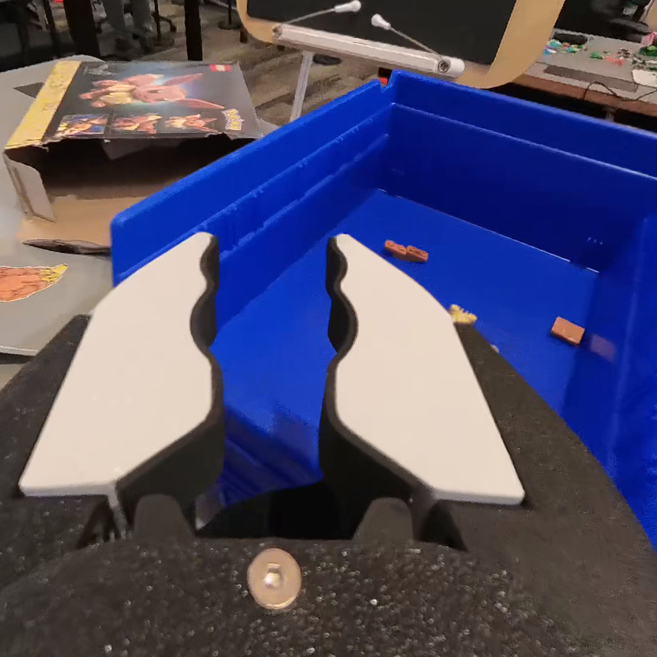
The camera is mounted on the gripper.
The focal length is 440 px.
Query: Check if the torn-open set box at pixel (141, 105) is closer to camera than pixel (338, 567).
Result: Nope.
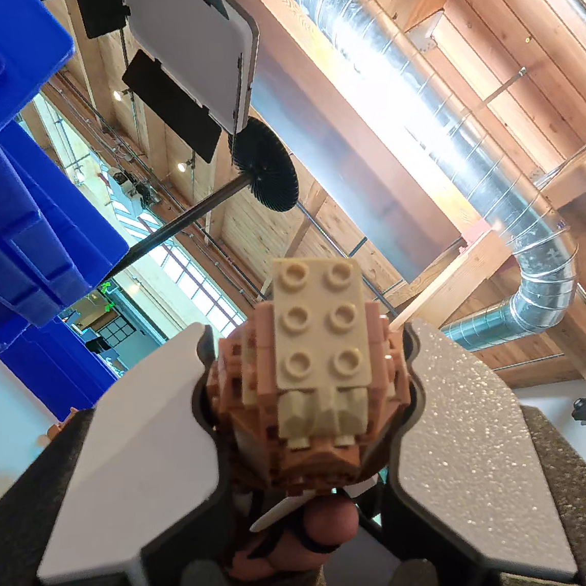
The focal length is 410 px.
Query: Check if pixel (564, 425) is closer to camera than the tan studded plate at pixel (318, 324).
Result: Nope.
